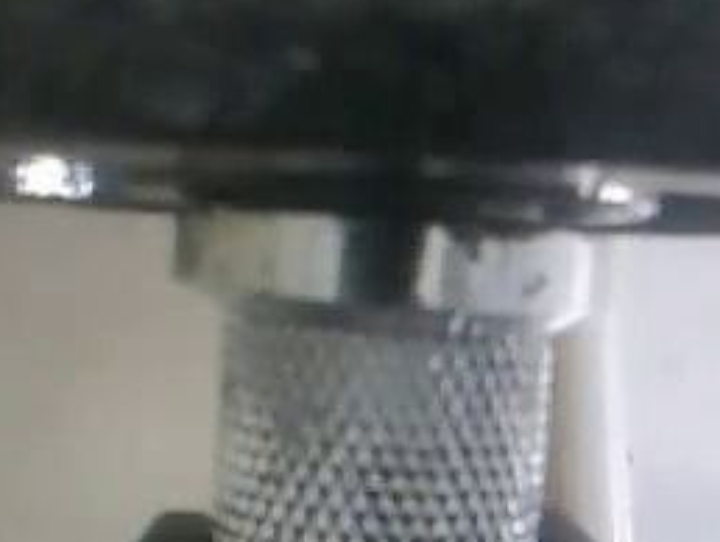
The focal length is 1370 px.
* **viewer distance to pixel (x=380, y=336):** 0.09 m
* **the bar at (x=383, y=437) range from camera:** 0.09 m
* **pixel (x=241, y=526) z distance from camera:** 0.10 m
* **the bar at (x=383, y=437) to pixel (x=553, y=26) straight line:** 0.04 m
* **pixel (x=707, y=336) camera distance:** 0.22 m
